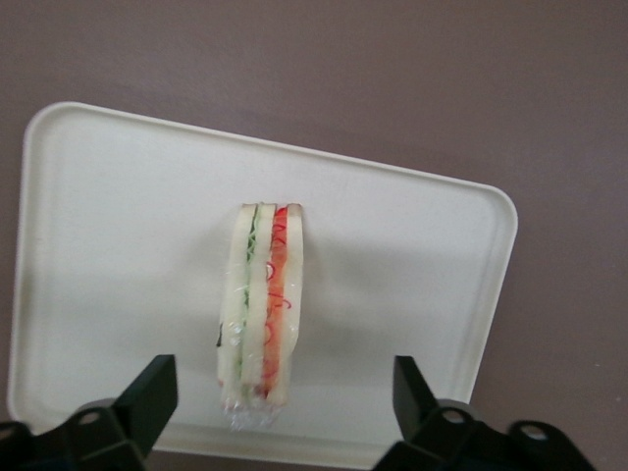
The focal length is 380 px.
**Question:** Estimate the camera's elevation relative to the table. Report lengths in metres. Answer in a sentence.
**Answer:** It's 0.305 m up.

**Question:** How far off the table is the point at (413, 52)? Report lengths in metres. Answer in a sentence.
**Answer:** Its height is 0.000 m.

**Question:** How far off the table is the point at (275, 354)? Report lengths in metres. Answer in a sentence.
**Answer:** It's 0.093 m up.

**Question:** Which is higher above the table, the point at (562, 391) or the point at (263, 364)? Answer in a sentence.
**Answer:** The point at (263, 364) is higher.

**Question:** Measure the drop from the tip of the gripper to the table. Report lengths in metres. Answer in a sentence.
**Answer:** The drop is 0.153 m.

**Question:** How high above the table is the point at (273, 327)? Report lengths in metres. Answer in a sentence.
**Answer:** Its height is 0.088 m.

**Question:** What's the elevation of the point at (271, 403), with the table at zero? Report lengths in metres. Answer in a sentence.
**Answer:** It's 0.100 m up.

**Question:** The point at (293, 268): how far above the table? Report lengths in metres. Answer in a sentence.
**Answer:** It's 0.066 m up.

